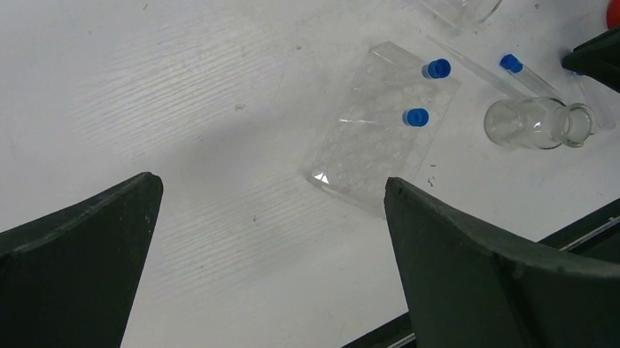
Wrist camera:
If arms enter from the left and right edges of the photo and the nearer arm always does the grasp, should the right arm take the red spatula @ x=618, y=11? Yes.
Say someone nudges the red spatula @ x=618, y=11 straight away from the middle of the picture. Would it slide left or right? Right.
